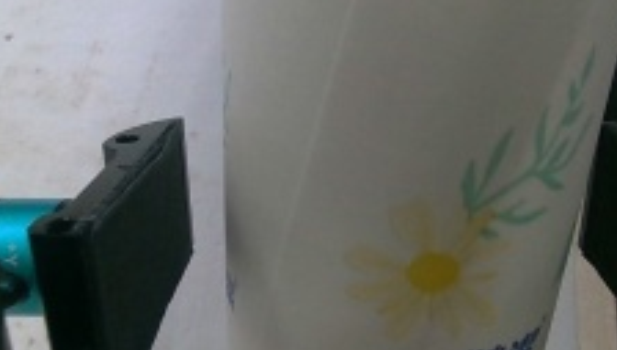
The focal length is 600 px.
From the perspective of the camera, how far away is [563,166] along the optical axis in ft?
0.195

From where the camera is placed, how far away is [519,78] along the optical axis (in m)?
0.053

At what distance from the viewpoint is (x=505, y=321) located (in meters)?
0.079

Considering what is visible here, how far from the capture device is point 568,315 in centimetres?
16.7

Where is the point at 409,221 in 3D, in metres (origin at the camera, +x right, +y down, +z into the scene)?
(0.011, 0.005, 0.066)

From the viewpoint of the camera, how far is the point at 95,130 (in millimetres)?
200

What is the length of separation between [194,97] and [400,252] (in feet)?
0.480

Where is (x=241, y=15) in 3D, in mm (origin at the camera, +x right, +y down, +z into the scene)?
(-7, -18, 65)

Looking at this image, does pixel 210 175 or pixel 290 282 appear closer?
pixel 290 282

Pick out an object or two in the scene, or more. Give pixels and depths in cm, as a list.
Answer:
- cup [411,163]: 5.6 cm

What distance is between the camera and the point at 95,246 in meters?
0.073

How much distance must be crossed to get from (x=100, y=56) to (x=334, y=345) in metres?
0.168

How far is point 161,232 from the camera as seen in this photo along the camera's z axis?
9.7cm

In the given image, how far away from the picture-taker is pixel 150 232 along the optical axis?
0.092 meters

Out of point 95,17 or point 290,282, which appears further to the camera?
point 95,17

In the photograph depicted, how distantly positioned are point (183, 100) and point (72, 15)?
0.060 m
